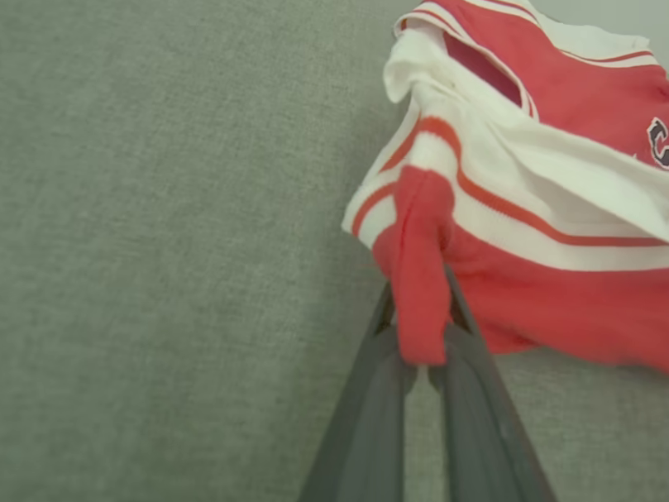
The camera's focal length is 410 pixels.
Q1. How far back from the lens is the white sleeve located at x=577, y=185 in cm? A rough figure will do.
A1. Approx. 11 cm.

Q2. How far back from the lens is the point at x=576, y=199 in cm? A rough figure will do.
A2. Approx. 11 cm.

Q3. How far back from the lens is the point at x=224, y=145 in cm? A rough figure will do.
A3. Approx. 14 cm.

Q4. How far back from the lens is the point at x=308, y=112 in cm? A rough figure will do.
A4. Approx. 16 cm.

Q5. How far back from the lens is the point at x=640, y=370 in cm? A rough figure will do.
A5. Approx. 13 cm.

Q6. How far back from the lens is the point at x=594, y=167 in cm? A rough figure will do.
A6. Approx. 11 cm.

